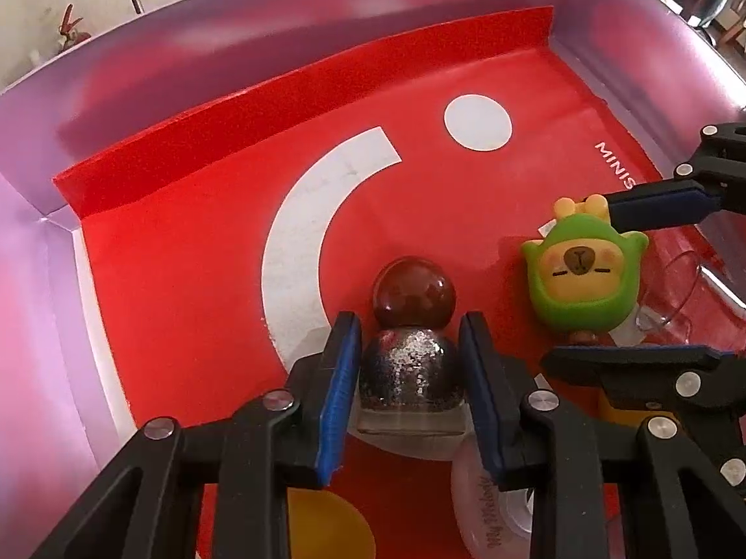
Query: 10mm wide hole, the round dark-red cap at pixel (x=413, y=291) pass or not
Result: no
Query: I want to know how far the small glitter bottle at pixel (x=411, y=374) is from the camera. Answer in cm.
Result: 10.2cm
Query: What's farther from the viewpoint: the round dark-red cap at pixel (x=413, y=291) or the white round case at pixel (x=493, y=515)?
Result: the round dark-red cap
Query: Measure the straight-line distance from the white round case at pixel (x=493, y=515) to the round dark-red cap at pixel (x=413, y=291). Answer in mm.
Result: 70mm
